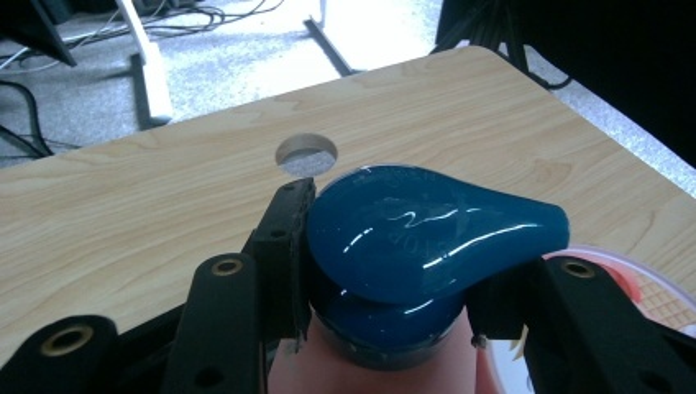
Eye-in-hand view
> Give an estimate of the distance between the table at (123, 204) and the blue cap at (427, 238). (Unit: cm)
roughly 25.3 centimetres
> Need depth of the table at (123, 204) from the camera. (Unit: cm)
roughly 25.5 centimetres
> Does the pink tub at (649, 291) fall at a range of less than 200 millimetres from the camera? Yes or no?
yes
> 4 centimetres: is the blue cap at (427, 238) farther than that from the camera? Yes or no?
yes
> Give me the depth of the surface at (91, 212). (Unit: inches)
roughly 9.8 inches
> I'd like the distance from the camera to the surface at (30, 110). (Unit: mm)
roughly 1233 millimetres
